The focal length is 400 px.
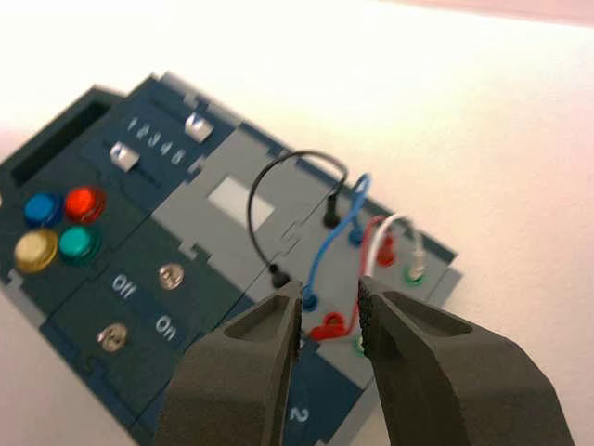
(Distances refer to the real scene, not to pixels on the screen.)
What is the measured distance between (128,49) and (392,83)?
0.329 m

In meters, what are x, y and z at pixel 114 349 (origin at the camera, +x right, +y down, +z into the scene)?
(-0.120, 0.084, 0.261)

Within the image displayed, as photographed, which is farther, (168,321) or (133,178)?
(133,178)

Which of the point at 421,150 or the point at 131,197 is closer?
the point at 131,197

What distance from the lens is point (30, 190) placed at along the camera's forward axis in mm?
323

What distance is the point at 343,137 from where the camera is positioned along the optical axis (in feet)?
1.353

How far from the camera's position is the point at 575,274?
1.084ft

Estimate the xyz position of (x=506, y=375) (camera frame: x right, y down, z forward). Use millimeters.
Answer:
(39, 28, 71)

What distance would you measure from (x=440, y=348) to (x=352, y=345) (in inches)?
6.85

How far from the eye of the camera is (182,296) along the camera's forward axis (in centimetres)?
27.1

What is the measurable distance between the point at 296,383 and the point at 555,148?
1.106 ft

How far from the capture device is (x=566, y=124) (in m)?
0.390

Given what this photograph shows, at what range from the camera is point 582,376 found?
29.9cm

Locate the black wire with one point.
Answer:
(250, 200)

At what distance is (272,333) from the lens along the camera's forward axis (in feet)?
0.298

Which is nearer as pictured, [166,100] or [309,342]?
[309,342]

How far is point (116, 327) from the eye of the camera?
0.266 meters

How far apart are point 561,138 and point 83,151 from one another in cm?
44.5

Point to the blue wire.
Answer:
(324, 246)

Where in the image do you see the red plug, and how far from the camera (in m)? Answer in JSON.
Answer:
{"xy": [329, 326], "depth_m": 0.252}
